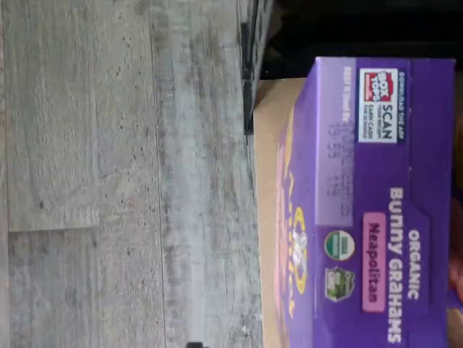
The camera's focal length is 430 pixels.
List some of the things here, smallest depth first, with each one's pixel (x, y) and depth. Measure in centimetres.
black metal rack: [375, 28]; 29.3 cm
brown cardboard box: [275, 99]; 35.0 cm

